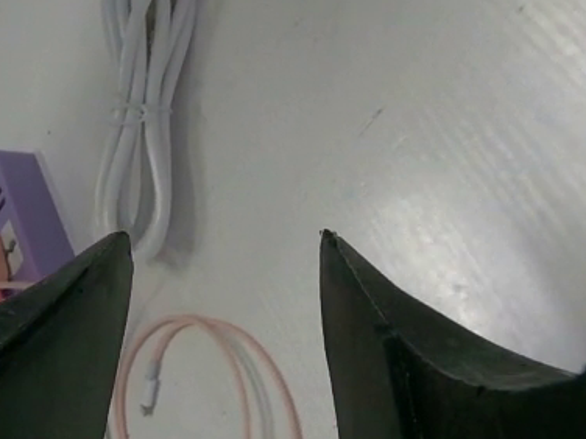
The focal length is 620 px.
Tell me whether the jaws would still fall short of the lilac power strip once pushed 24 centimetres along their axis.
No

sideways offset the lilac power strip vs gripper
15 centimetres to the left

